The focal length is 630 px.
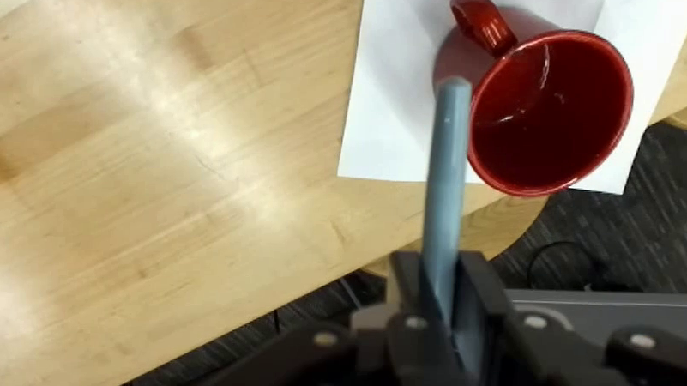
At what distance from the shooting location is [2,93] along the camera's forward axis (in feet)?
1.14

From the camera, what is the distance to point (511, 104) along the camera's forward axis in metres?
0.39

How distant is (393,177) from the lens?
0.41 meters

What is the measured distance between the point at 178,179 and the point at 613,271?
5.152 ft

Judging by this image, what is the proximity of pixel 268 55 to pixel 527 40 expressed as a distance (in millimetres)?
143

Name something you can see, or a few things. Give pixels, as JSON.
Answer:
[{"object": "grey-blue pen", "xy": [446, 168]}]

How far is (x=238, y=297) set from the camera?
43.0 centimetres

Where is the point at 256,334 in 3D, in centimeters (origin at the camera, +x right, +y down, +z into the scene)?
(-21.6, 35.1, 154.2)

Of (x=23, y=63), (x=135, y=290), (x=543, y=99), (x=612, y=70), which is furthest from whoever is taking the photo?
(x=135, y=290)

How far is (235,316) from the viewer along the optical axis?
43.7 cm

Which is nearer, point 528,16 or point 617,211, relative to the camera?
point 528,16

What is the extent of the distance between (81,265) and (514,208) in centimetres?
55.8

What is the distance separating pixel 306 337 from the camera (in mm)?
119

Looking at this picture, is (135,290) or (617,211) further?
(617,211)

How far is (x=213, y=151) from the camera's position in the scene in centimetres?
38.2

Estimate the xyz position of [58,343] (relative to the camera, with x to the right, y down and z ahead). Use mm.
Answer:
(-198, 104, 427)

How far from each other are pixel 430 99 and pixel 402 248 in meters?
0.11

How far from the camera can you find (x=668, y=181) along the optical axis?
1580 millimetres
